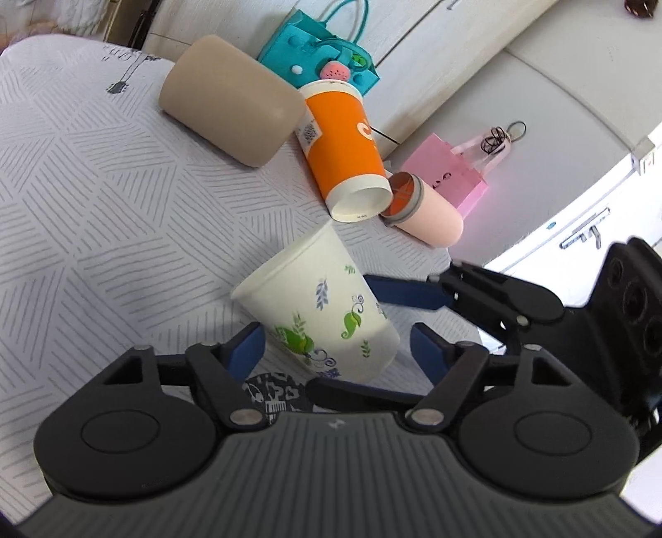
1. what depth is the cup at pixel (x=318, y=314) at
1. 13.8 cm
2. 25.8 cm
1.
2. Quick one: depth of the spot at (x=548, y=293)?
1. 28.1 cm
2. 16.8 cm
2.
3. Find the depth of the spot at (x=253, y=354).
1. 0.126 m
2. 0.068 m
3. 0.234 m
1.
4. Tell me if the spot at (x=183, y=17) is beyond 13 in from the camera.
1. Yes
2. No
1.
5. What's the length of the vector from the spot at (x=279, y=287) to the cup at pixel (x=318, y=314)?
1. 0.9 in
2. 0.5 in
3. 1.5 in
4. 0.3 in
1.
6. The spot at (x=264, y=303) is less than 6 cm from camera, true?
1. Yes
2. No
2.
